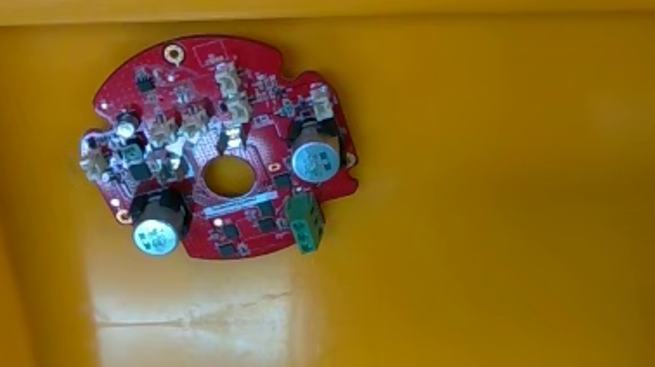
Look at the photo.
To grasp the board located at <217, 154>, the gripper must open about 9.6 centimeters.
